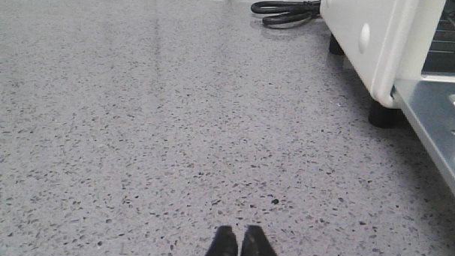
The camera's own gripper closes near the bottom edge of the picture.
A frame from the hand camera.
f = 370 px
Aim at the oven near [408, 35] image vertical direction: up
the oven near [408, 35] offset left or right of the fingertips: right: 96 mm
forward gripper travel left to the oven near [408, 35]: 121 mm
